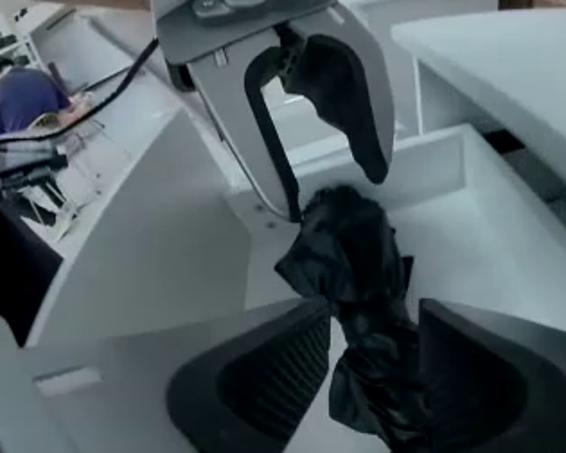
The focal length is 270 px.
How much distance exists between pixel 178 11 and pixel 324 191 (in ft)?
0.691

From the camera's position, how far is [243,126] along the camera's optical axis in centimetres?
13.6

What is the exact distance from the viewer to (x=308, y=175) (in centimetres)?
28.6

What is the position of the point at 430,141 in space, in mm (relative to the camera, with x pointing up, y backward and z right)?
(87, -244, 149)

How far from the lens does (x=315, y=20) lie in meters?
0.134

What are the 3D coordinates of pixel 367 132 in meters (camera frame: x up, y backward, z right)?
(0.055, -0.147, 0.047)

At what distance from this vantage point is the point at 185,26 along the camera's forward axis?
0.122m

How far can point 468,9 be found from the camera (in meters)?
0.517

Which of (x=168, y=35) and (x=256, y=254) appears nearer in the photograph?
(x=168, y=35)

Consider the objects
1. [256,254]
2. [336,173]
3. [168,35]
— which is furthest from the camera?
[256,254]

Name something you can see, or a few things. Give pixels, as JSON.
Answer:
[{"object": "umbrella", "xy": [363, 310]}]

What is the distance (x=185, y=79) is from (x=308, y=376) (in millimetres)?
161

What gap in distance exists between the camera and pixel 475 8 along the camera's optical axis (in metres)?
0.508

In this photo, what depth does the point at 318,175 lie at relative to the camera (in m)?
0.284

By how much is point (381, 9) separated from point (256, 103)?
2.384 ft

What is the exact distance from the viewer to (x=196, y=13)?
11.6cm

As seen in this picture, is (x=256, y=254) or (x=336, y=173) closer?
(x=336, y=173)

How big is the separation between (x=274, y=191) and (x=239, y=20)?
0.091 metres
